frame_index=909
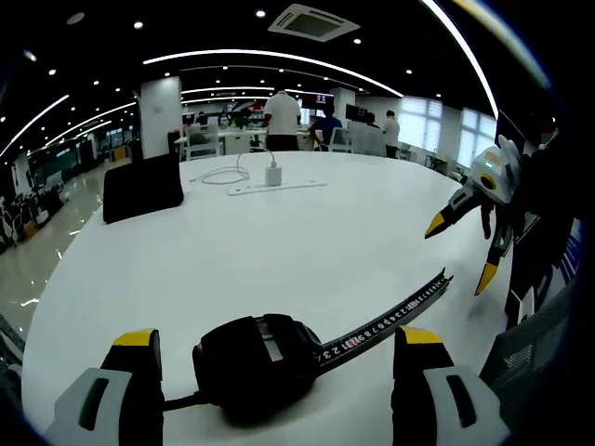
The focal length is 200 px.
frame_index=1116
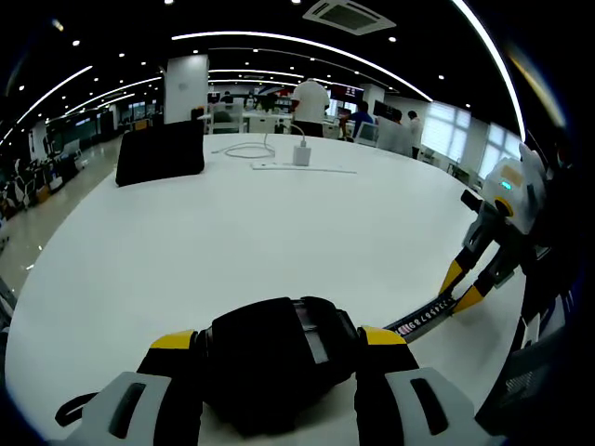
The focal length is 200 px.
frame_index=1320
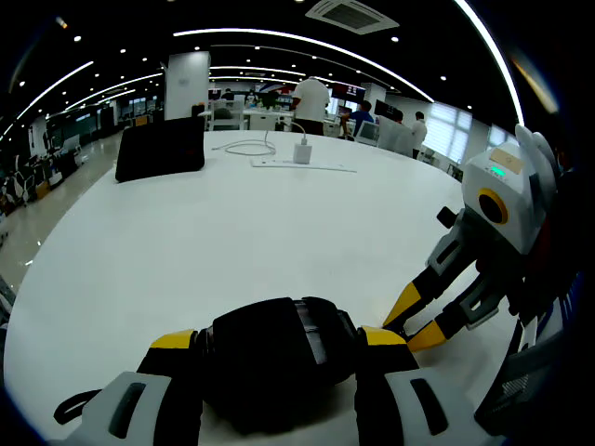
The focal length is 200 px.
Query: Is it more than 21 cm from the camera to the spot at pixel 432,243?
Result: yes
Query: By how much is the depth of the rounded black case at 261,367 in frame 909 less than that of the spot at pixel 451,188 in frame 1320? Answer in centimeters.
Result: 64.1 cm
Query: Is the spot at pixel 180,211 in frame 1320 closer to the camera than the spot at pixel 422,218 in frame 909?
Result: yes
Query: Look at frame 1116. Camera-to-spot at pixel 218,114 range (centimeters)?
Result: 236.4 cm
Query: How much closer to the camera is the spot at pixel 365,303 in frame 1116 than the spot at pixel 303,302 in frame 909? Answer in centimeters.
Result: 3.8 cm
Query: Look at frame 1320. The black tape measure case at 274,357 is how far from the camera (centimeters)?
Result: 5.8 cm
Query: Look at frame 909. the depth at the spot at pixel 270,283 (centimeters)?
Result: 24.0 cm
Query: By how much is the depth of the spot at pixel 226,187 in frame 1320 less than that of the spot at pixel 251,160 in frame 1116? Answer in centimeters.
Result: 16.7 cm
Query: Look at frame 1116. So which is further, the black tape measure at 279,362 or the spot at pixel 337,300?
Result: the spot at pixel 337,300
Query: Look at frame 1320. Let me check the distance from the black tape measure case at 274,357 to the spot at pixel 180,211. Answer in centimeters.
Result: 27.1 cm
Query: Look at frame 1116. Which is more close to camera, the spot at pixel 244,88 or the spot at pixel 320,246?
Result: the spot at pixel 320,246
